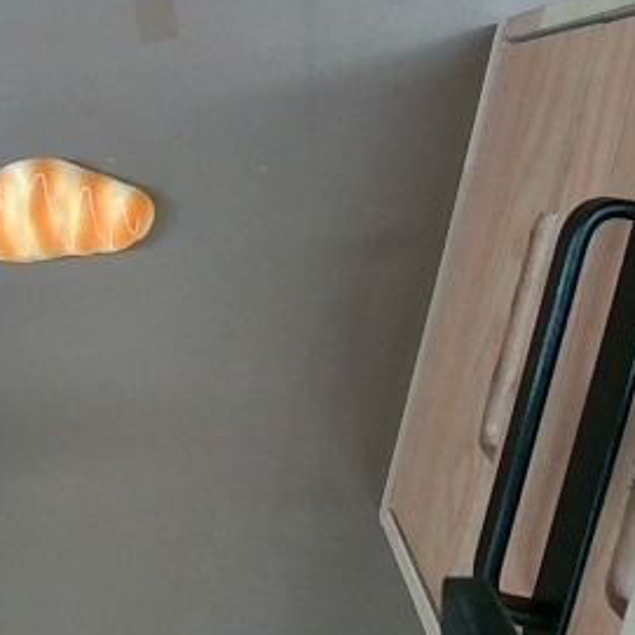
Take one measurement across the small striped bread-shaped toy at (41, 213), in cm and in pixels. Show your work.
Real size ≈ 6.0 cm
Edges: (35, 160), (47, 258)
Size in the image = √((47 - 35)² + (258 - 160)²) = 99 px
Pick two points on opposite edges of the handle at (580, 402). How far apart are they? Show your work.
Real size ≈ 3.7 cm
Edges: (522, 387), (626, 415)
Size in the image = √((626 - 522)² + (415 - 387)²) = 108 px
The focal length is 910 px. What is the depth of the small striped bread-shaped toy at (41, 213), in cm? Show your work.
Depth = focal length · real size / size in the image = 910 · 6.0 / 99 = 55.2 cm
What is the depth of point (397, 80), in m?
0.576
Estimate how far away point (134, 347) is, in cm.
59.9
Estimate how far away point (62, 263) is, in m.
0.590
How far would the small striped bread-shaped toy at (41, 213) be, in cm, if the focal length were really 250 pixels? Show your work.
Depth = focal length · real size / size in the image = 250 · 6.0 / 99 = 15.2 cm
